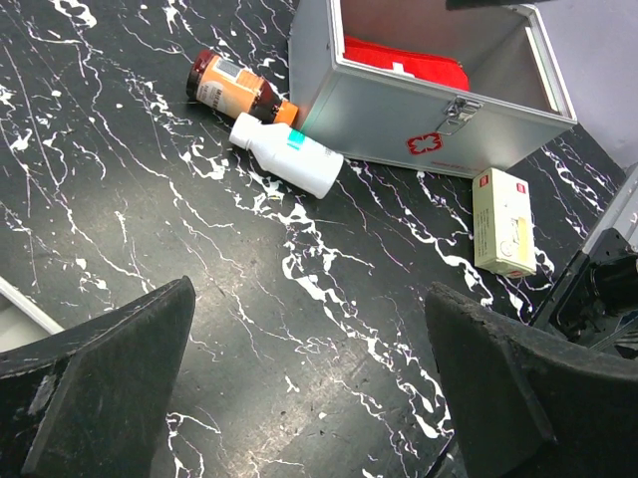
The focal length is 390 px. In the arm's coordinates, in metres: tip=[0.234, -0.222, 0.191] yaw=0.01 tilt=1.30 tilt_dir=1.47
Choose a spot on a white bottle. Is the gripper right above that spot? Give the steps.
White bottle: at (284, 153)
Going straight down, the gripper lands at: (226, 351)
Offset right in the picture ≈ 0.027 m
Offset up in the picture ≈ 0.161 m
Picture right, in the arm's axes = (cos(yaw), sin(yaw)) = (cos(0.01), sin(0.01)) = (1.000, 0.010)
Picture up, in the arm's axes = (-sin(yaw), cos(yaw)) = (-0.010, 1.000)
Move = offset right · picture right + offset up · picture up = 0.027 · (1.000, 0.010) + 0.161 · (-0.010, 1.000) = (0.025, 0.161) m
Target = tip + move = (0.234, -0.222) + (0.025, 0.161) = (0.259, -0.061) m
Distance to move = √(0.025² + 0.161²) = 0.163 m
Lined up (within 0.02 m)? 0.163 ≥ 0.02, so no
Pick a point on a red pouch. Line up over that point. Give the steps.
Red pouch: at (442, 70)
Going straight down, the gripper lands at: (226, 351)
Offset right in the picture ≈ 0.202 m
Offset up in the picture ≈ 0.313 m
Picture right, in the arm's axes = (cos(yaw), sin(yaw)) = (cos(0.01), sin(0.01)) = (1.000, 0.010)
Picture up, in the arm's axes = (-sin(yaw), cos(yaw)) = (-0.010, 1.000)
Move = offset right · picture right + offset up · picture up = 0.202 · (1.000, 0.010) + 0.313 · (-0.010, 1.000) = (0.199, 0.315) m
Target = tip + move = (0.234, -0.222) + (0.199, 0.315) = (0.433, 0.093) m
Distance to move = √(0.199² + 0.315²) = 0.373 m
Lined up to begin with (within 0.02 m)? 0.373 ≥ 0.02, so no
